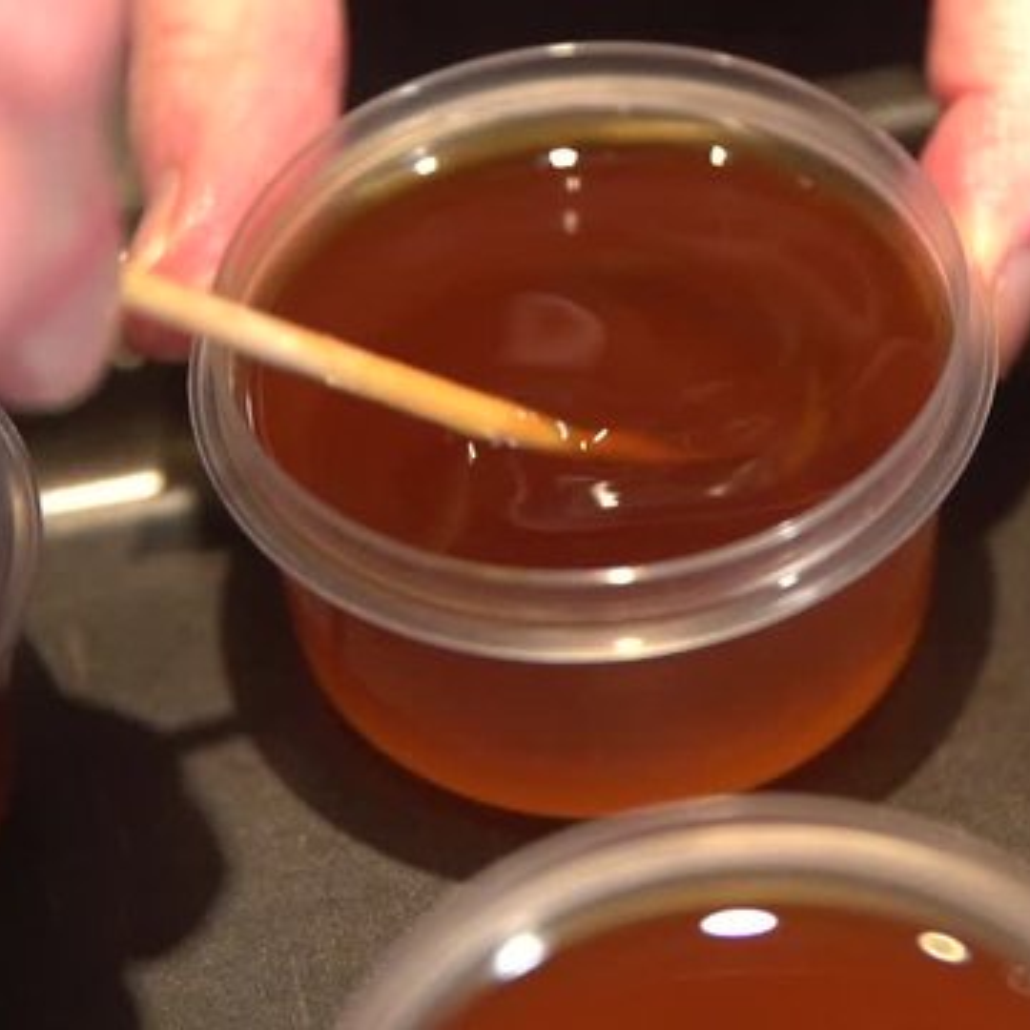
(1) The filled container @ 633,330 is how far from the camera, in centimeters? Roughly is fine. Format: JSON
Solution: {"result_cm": 47}
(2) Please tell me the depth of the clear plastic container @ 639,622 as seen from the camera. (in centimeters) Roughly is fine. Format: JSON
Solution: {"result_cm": 43}
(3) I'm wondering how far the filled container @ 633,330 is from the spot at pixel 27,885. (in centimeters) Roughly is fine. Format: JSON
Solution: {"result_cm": 9}
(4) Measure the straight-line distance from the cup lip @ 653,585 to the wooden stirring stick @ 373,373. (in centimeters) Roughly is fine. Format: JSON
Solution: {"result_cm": 4}
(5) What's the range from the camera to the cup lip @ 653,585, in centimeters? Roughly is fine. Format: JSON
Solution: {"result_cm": 43}
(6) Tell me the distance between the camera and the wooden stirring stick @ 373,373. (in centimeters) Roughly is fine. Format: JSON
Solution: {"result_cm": 44}
